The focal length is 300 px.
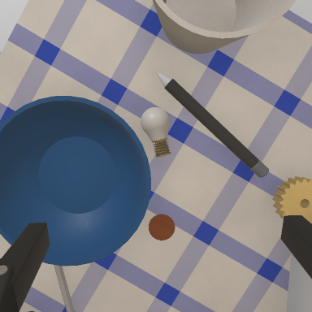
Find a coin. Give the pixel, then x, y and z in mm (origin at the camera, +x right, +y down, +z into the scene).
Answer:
(161,227), at (5, 55, 231)

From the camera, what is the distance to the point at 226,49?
22.4 cm

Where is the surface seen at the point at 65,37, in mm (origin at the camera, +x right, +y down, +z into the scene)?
(-68, -89, 220)

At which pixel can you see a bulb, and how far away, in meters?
(157, 129), 0.208 meters

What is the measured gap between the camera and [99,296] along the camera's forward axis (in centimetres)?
23.7

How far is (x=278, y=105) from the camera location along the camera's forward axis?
0.748 ft

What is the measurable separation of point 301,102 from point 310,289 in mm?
133

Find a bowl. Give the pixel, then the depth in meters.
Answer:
(67, 178), 0.225 meters

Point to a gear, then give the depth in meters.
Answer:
(297, 192), 0.221 meters

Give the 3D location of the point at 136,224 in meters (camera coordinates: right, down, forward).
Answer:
(-0.013, 0.045, 0.195)

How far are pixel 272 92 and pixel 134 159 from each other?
0.377ft

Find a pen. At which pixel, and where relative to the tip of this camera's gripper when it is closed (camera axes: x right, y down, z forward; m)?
(213, 125), offset (0.038, -0.057, 0.081)

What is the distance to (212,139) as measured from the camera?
0.751ft

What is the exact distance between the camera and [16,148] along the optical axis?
0.208 m

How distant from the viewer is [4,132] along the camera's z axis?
0.628 ft

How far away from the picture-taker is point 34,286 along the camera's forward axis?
23.5 cm

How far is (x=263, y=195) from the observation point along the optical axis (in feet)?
0.766

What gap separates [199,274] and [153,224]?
0.055 metres

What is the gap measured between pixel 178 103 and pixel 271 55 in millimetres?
76
